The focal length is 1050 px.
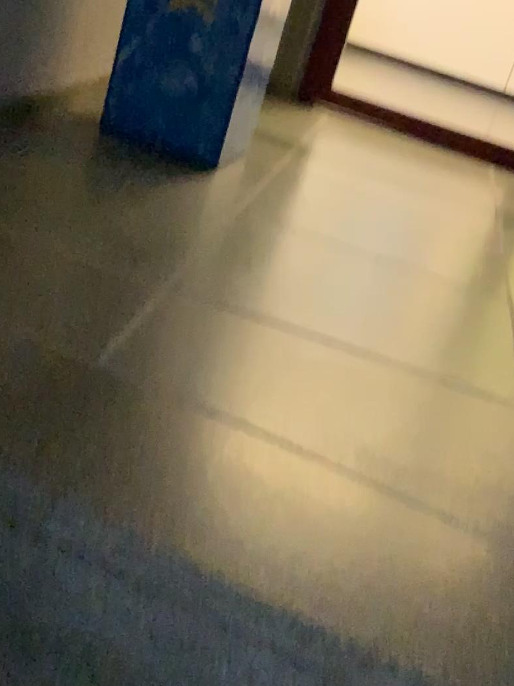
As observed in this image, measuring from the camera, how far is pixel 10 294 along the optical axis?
182 cm

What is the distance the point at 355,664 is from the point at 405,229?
1942mm

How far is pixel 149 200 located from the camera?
256cm

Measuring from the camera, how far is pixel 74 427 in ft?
4.81

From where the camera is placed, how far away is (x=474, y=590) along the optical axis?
1.37m

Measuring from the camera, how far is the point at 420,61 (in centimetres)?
443

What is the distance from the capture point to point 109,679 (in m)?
1.26

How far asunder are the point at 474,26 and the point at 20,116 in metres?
2.26

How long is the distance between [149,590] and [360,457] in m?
0.45

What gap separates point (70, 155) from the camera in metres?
2.69

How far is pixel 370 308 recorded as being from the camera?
2.27m

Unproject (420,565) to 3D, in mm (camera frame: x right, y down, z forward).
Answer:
(215, 293, 1385)

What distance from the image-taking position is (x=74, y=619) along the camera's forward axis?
1331mm

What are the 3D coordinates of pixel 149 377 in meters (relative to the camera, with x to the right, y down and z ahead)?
(-0.17, 0.06, 1.66)

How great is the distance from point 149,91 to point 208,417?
5.24ft

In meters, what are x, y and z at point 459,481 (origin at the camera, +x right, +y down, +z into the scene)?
(0.32, 0.22, 1.64)
